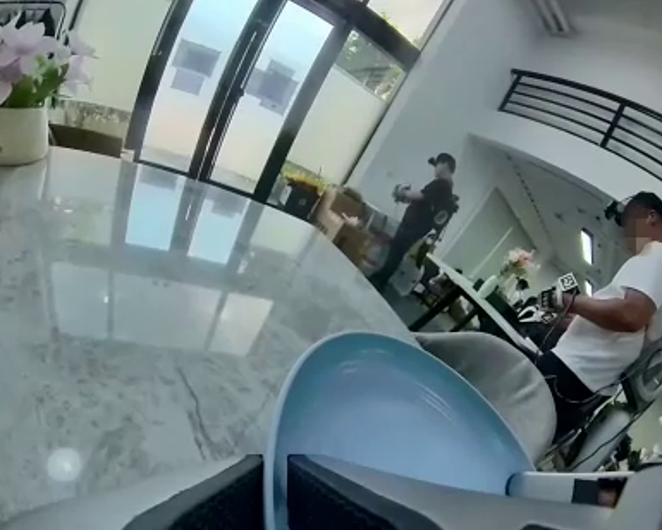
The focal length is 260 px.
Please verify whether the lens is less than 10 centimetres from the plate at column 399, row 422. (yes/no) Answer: no
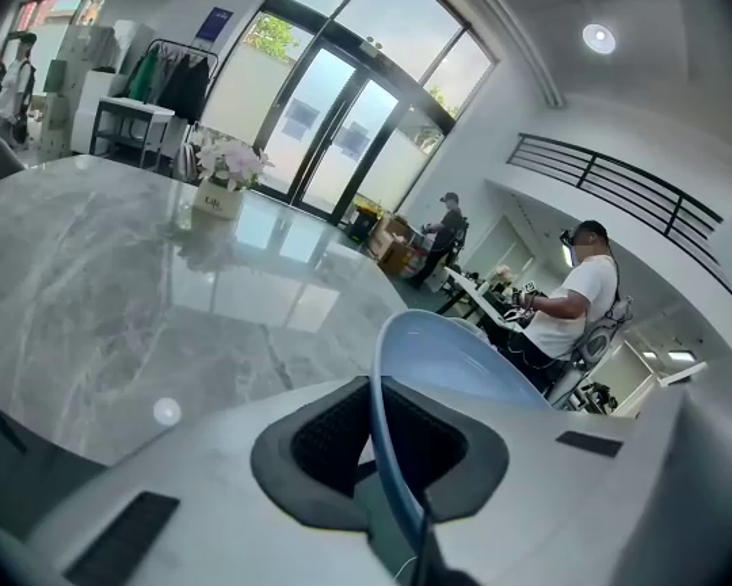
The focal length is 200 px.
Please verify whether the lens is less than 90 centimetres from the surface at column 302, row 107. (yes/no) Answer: no
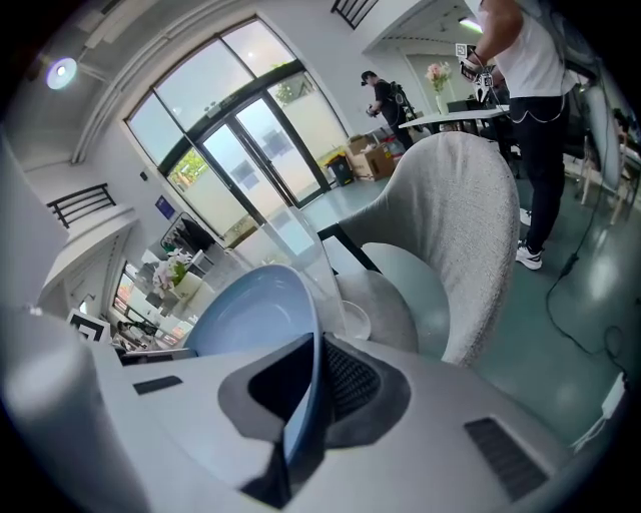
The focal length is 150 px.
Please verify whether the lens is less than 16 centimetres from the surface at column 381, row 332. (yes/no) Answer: no
